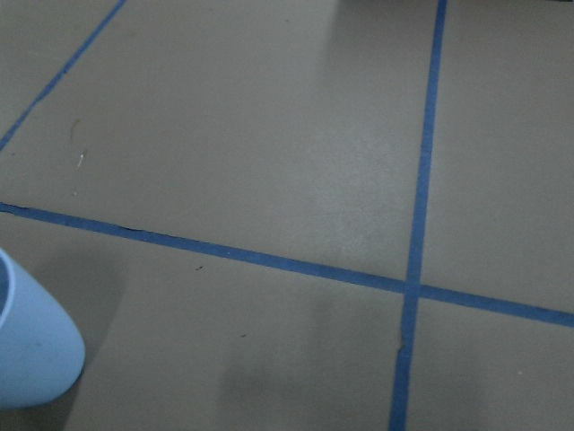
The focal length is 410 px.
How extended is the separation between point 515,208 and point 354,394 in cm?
19.7

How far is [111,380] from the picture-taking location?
27.9 cm

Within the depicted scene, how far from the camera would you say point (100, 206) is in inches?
14.09

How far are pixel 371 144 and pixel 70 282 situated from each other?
0.277 metres

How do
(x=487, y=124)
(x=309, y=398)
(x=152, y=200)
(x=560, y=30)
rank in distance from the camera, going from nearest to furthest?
(x=309, y=398) → (x=152, y=200) → (x=487, y=124) → (x=560, y=30)

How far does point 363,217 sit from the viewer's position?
33.7 cm

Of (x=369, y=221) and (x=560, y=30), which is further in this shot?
(x=560, y=30)

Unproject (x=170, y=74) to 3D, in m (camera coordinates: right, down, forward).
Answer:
(-0.127, -0.152, 0.451)

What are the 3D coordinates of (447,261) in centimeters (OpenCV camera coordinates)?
(12.0, 3.6, 31.2)

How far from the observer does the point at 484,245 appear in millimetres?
318

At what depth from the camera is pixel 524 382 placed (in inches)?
10.39

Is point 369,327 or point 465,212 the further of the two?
point 465,212

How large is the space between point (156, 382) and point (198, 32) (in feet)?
1.280

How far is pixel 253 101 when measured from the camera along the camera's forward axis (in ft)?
1.378

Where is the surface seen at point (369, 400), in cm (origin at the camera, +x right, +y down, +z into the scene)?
(5.2, 11.9, 26.3)

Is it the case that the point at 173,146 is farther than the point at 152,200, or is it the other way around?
the point at 173,146

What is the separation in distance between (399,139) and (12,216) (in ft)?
1.144

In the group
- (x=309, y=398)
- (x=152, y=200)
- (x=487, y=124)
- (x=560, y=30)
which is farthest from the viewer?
(x=560, y=30)

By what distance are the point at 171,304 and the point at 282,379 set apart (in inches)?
3.86

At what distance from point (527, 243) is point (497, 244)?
2.3 centimetres

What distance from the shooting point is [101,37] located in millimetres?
496

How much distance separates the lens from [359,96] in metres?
0.414

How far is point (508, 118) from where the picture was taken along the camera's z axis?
15.28 inches
